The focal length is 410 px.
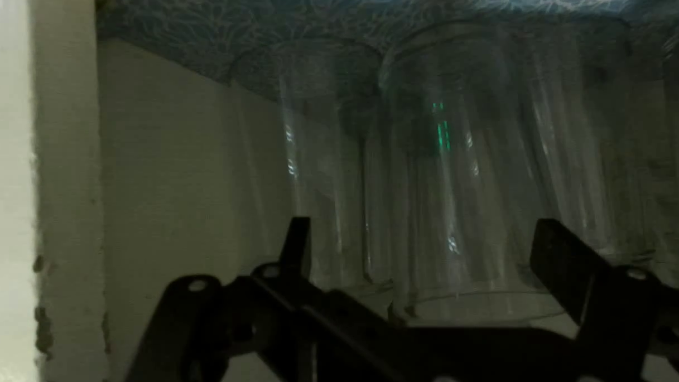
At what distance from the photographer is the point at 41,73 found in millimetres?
124

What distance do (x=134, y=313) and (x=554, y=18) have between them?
229 millimetres

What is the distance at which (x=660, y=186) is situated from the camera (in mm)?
269

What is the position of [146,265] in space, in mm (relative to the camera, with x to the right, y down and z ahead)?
(-80, 31, 171)

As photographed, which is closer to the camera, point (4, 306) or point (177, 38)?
point (4, 306)

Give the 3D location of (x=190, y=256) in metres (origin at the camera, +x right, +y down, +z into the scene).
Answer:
(-0.069, 0.030, 0.191)

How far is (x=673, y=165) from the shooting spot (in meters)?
0.26

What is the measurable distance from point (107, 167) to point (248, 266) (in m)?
0.09

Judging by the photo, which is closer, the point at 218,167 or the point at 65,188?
the point at 65,188

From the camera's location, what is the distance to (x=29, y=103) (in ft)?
0.40

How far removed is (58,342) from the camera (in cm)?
11.7

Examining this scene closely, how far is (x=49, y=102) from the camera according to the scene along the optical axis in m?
0.12

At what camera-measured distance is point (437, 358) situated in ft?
0.25

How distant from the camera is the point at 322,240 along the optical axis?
0.23m

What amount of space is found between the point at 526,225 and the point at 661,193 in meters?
0.13

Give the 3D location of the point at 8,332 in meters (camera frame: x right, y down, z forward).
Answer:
(-0.095, 0.040, 0.118)

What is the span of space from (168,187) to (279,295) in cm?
10.7

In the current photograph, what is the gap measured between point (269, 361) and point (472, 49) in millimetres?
164

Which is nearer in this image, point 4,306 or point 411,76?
point 4,306

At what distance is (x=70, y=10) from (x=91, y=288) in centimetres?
9.1

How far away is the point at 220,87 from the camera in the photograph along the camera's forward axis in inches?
9.11
